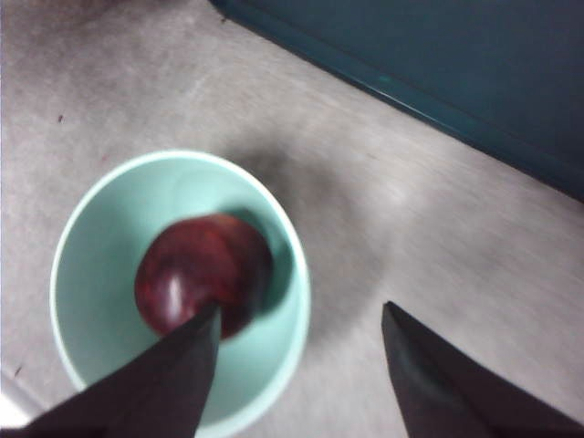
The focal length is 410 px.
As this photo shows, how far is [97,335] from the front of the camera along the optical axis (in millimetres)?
198

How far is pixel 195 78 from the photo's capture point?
0.245m

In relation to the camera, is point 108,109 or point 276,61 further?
point 108,109

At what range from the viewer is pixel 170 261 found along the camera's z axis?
0.174 m

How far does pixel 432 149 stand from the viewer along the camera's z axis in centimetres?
21.0

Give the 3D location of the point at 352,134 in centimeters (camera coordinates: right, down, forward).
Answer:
(2.9, -4.5, 22.0)

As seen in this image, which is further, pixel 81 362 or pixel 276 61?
pixel 276 61

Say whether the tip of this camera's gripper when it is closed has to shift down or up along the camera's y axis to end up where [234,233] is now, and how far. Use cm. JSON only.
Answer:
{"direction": "up", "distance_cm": 2.3}

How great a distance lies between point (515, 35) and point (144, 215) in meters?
0.206

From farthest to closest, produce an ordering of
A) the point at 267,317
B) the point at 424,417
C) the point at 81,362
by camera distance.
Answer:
the point at 267,317, the point at 81,362, the point at 424,417

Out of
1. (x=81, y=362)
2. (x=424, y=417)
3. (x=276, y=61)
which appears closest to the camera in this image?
(x=424, y=417)

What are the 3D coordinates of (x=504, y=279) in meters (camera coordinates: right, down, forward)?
(0.098, 0.030, 0.198)

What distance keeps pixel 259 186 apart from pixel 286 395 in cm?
11.6

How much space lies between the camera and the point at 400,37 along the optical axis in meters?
0.215

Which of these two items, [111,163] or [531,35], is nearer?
[531,35]

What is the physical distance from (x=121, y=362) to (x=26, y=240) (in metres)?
0.125

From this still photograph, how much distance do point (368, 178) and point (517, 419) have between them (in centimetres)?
15.9

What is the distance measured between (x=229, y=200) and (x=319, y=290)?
67 millimetres

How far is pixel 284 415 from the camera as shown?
8.51 inches

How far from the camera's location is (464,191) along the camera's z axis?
20.5 cm

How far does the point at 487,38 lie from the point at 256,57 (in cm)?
12.2

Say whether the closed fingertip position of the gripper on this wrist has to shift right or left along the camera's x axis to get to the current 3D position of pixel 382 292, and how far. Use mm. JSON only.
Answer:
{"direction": "right", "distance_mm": 42}

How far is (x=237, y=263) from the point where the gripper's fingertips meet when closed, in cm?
6.5

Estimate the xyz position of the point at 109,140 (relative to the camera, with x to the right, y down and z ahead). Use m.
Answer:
(-0.117, -0.048, 0.255)

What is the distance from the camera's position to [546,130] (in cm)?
19.5

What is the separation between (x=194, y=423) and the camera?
0.103m

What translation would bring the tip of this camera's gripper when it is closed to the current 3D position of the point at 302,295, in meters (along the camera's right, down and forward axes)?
(0.000, 0.003, 0.048)
